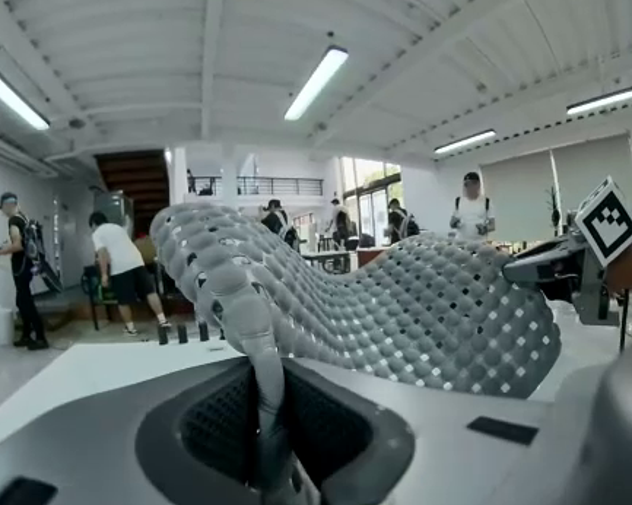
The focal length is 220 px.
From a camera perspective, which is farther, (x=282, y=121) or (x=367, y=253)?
(x=367, y=253)

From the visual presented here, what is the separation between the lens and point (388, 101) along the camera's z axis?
9.158 feet

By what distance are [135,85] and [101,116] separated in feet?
2.904

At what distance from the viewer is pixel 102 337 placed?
1761mm

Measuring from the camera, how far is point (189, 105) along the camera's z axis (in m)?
1.999

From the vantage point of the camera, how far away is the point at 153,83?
1.661 m

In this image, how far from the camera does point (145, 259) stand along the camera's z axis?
2596 mm

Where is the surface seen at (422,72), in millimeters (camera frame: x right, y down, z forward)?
(1333, -2049, 2134)

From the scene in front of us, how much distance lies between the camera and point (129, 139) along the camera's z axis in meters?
2.299

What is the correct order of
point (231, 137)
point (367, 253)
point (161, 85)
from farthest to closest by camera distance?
point (367, 253)
point (231, 137)
point (161, 85)

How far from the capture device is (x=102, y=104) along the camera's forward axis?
1.599 meters

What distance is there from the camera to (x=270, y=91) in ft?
7.641

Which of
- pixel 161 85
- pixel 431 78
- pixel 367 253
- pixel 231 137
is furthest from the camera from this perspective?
pixel 367 253

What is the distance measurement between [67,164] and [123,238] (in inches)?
90.33

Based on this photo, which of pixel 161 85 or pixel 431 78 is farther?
pixel 431 78

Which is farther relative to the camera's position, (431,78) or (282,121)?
(282,121)

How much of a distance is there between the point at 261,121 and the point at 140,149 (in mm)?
1975

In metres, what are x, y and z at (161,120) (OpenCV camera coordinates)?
(-2.113, -1.939, 2.386)

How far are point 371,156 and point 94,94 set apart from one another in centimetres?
462.4

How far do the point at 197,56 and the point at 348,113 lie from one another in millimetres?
2001

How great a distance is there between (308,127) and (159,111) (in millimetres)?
2301

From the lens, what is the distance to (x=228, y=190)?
3132 millimetres

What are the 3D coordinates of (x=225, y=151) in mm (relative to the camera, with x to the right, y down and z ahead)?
(-1352, -1603, 3066)
